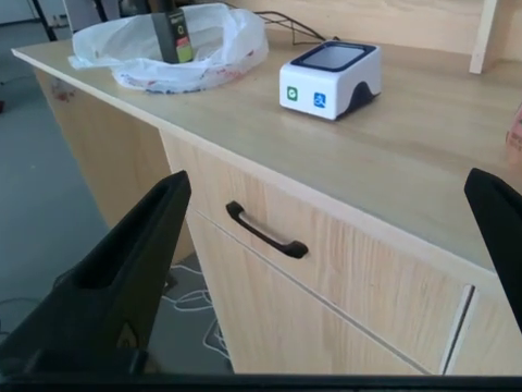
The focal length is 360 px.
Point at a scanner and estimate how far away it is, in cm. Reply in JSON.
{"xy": [327, 80], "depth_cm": 41.8}
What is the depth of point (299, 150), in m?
0.384
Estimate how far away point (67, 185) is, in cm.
213.0
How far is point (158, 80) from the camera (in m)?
0.574
